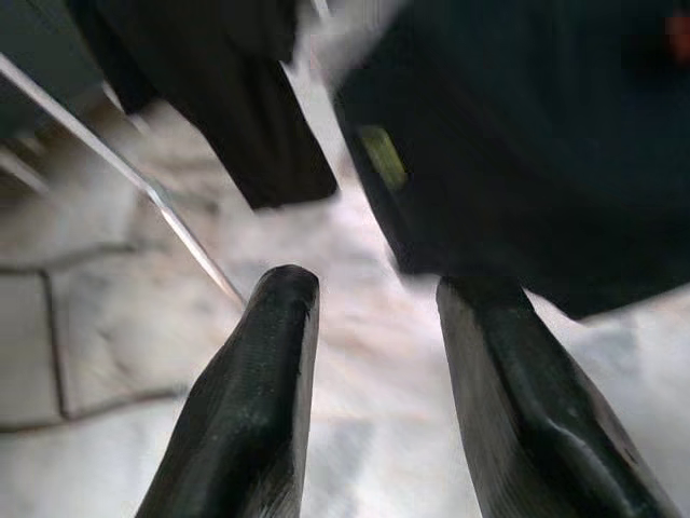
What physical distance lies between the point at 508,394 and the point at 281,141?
0.818 meters

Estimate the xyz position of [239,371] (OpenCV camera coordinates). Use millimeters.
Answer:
(-15, 15, 60)

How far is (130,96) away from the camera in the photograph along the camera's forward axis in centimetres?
81.9

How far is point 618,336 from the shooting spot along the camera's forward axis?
0.804 metres

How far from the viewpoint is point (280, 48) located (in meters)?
0.621

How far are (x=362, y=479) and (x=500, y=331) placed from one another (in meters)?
0.799

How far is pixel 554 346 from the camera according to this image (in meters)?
0.066

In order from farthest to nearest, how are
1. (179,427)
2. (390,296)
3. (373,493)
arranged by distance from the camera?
(390,296) → (373,493) → (179,427)

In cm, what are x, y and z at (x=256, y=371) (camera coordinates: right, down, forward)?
(-1.3, 1.5, 6.0)

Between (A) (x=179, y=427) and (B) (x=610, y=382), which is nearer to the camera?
(A) (x=179, y=427)

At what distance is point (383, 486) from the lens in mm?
761

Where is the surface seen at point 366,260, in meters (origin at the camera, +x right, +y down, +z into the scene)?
(0.036, 0.003, 0.979)

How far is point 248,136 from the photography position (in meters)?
0.831

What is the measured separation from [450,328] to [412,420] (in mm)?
766

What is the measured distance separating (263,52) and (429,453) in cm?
71.0

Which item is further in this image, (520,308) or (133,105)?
(133,105)

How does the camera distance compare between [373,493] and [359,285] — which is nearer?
[373,493]

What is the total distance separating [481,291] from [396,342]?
81.0 centimetres

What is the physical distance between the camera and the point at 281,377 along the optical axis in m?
0.061

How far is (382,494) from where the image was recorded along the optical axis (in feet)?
2.475

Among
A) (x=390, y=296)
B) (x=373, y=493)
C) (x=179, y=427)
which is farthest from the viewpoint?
(x=390, y=296)

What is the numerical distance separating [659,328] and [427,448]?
47.8 cm

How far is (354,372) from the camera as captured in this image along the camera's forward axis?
86.7 cm
